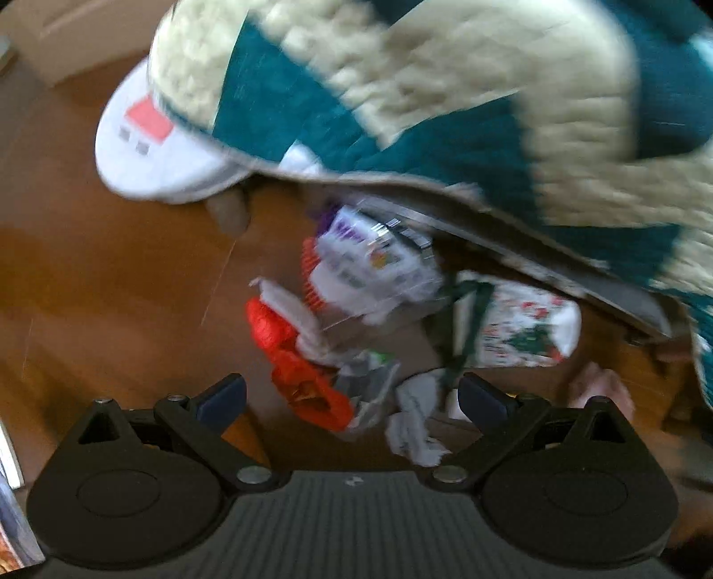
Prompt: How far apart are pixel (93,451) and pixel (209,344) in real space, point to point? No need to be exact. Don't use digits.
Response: forty-one centimetres

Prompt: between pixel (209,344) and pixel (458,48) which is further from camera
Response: pixel (209,344)

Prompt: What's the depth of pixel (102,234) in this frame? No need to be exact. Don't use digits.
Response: forty-six centimetres

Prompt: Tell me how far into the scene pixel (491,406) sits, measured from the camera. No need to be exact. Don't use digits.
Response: ten centimetres

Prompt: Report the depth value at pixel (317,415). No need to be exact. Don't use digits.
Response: thirty-seven centimetres

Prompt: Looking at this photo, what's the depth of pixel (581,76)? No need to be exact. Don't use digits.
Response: ten centimetres

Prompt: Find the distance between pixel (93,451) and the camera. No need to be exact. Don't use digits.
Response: five centimetres

